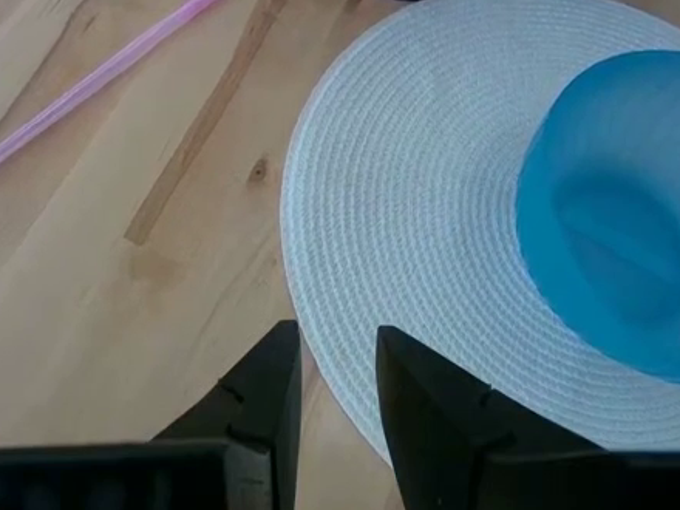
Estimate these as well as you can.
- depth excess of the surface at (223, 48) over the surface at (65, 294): 65 millimeters
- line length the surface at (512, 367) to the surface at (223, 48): 248 millimeters
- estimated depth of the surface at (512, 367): 268 millimeters
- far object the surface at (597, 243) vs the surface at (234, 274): the surface at (597, 243)
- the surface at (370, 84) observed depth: 312 millimeters
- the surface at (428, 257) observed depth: 280 millimeters
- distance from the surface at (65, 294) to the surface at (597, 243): 293 millimeters
